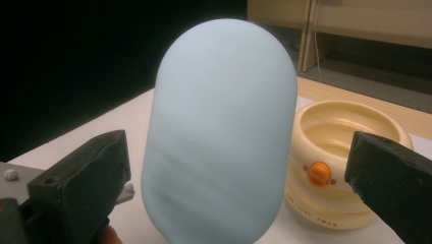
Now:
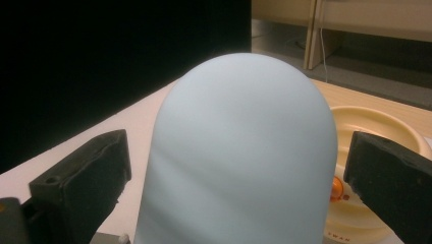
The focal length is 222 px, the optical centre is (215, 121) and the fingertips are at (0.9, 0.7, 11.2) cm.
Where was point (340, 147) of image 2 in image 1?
[331, 140]
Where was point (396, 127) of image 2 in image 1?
[380, 120]
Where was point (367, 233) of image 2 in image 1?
[352, 217]
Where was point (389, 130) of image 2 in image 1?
[374, 123]
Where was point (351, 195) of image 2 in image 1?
[338, 181]
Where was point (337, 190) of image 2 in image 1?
[324, 175]
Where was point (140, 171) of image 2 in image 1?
[137, 166]
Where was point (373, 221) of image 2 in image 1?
[357, 205]
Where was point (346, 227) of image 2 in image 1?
[334, 212]
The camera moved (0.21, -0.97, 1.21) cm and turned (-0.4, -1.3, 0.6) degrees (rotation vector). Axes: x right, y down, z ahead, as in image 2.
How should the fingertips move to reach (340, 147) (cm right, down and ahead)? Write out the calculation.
In image 1: (331, 140)
Lens distortion: small
With the camera's turn undone = (331, 140) rotated by (0.4, 1.3, -0.6) degrees = (338, 137)
Shift in y = 137 − 147 = -10 px
Pixels from centre = 137 − 121 = 16 px
Depth = (focal length × move down − pixels from centre × move ahead) ÷ shift = (222 × (-0.97) − 16 × 1.21) ÷ (-10) = (-215.34 − 19.36) ÷ (-10) = -234.7 ÷ (-10) = 23.5 cm
Right of the camera = (x − centre x) × depth ÷ focal length = (340 − 215) × 23.5 ÷ 222 = 13.2 cm
Down from the camera = (y − centre y) × depth ÷ focal length = (147 − 121) × 23.5 ÷ 222 = 2.8 cm
Offset = (right, down, depth) − fingertips = (13.2, 2.8, 23.5) − (0.9, 0.7, 11.2) = (12.3, 2.1, 12.3) cm
Between the fingers? no
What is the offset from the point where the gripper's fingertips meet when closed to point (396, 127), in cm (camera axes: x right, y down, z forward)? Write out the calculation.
In image 1: (380, 120)
Lens distortion: small, but there's too little parallax to triangulate reliably
Depth ≈ 19.2 cm
Right of the camera = (x − centre x) × depth ÷ focal length = (396 − 215) × 19.2 ÷ 222 = 15.7 cm
Down from the camera = (y − centre y) × depth ÷ focal length = (127 − 121) × 19.2 ÷ 222 = 0.5 cm
Offset = (right, down, depth) − fingertips = (15.7, 0.5, 19.2) − (0.9, 0.7, 11.2) = (14.8, -0.2, 8.0) cm
Between the fingers? no
